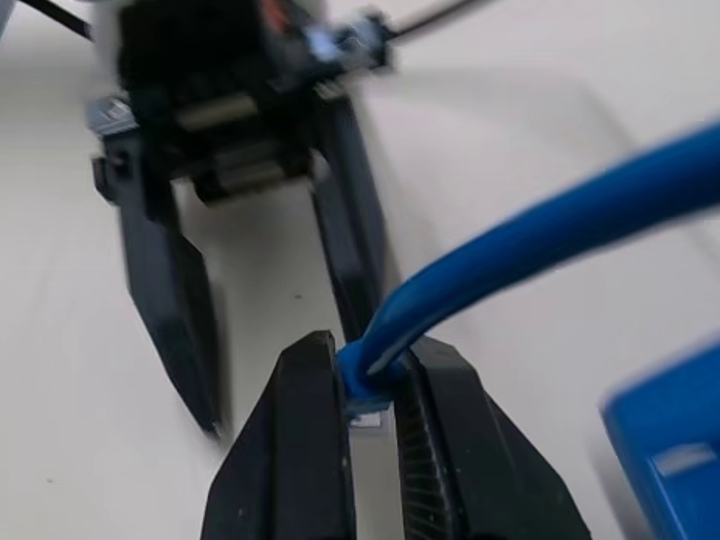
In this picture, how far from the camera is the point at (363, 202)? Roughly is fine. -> Approximately 15 cm.
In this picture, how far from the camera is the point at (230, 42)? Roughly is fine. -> Approximately 14 cm.
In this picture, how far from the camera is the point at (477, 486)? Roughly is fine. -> Approximately 6 cm.
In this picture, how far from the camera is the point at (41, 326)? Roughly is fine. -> Approximately 18 cm.
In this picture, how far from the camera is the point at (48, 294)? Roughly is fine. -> Approximately 18 cm.
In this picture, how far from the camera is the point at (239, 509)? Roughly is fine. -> Approximately 6 cm.
